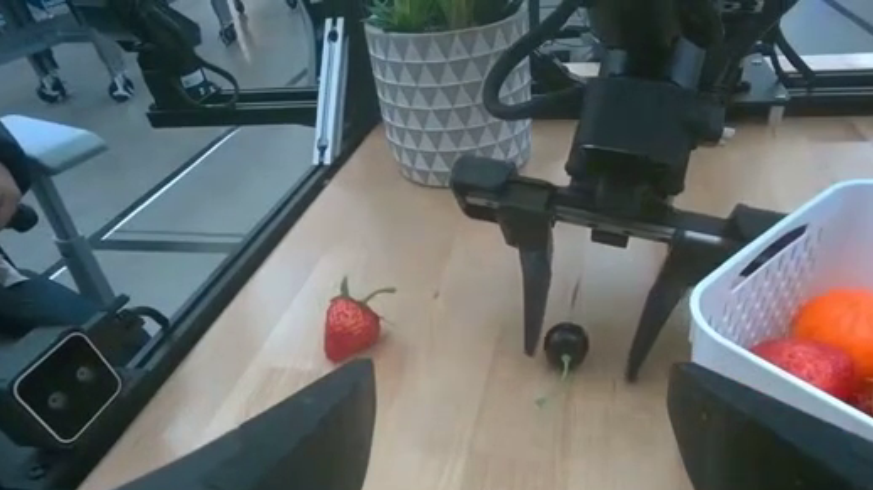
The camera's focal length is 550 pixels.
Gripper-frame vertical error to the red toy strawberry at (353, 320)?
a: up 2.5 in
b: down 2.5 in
b
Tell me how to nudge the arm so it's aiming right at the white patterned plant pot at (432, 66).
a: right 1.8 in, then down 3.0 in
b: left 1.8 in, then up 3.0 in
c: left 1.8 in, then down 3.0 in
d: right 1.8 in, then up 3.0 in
b
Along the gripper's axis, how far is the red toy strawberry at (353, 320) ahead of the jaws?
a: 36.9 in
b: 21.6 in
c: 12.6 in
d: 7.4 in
d
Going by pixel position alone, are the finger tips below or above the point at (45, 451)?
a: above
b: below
a
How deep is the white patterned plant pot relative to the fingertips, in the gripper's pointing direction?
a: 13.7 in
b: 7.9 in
a
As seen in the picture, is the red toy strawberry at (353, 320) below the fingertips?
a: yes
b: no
b
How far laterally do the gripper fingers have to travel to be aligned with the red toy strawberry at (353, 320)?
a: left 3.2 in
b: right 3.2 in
a
